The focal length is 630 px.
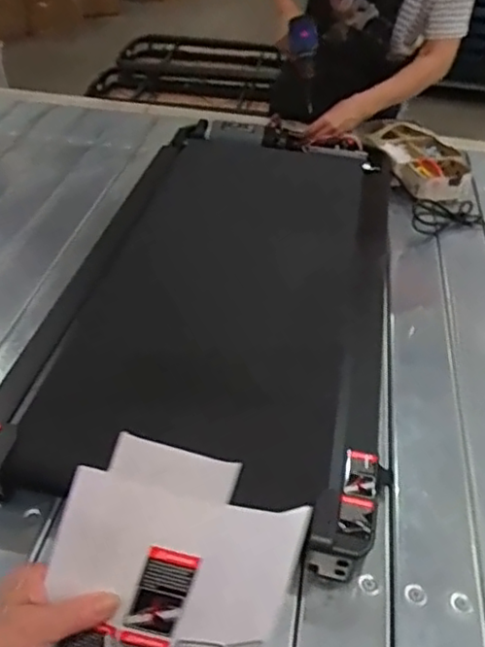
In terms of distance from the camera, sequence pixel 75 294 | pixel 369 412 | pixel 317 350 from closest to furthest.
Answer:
pixel 369 412
pixel 317 350
pixel 75 294

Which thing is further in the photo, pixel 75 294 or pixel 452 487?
pixel 75 294

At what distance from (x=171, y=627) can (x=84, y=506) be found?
10.4 centimetres

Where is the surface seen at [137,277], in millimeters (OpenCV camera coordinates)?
(-168, -73, 1010)

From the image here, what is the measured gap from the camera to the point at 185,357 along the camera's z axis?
0.920 metres

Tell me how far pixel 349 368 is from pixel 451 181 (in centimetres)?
77.8

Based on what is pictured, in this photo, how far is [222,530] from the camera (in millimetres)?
410

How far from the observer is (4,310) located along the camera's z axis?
1124 mm

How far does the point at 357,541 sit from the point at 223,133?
1.081m

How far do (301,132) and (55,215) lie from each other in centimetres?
62.9

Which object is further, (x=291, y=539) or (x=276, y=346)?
(x=276, y=346)

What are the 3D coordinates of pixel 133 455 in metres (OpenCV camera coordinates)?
(-0.067, 0.082, 0.385)

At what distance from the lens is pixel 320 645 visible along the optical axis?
0.657m

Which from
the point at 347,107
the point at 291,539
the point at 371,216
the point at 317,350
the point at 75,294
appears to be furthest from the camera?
the point at 347,107

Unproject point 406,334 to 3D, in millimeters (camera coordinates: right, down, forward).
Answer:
(293, 22, 1153)

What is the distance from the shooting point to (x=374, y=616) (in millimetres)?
688

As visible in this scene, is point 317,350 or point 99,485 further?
point 317,350

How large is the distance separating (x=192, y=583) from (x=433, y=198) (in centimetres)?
122.9

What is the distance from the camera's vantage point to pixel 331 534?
2.217 ft

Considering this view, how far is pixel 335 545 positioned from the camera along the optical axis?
67.1cm

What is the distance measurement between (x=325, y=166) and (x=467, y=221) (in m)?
0.332

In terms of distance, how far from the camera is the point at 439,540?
76.7 cm

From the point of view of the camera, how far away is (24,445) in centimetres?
79.4
